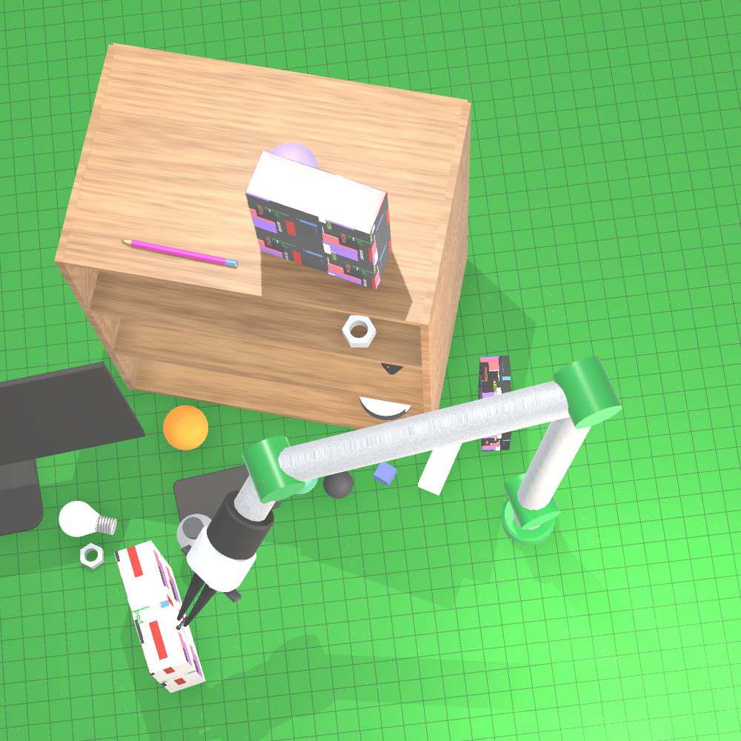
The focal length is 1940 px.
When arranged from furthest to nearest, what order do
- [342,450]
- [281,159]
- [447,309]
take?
1. [447,309]
2. [342,450]
3. [281,159]

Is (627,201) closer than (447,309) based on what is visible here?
No

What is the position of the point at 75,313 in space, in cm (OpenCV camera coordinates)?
(-45.8, -8.8, 301.1)

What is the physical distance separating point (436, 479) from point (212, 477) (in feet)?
1.106

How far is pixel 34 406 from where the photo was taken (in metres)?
2.610

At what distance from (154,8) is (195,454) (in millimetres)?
753

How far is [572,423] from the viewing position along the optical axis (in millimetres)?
2342

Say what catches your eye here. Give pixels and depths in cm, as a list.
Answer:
- block (384,473): 289.4 cm
- pencil (181,253): 240.5 cm

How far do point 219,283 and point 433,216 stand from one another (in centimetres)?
27.9

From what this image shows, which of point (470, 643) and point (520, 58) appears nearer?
point (470, 643)

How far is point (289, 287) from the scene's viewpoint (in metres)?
2.395

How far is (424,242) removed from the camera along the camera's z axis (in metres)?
2.405

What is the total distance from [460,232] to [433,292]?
0.345 metres

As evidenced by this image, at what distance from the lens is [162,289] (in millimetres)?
2602

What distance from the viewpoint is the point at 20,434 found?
2.720m

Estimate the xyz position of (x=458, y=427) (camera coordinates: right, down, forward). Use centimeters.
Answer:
(10.6, 6.8, 233.4)

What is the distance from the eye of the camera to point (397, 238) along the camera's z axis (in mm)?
2408

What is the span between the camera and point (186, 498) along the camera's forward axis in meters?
2.912
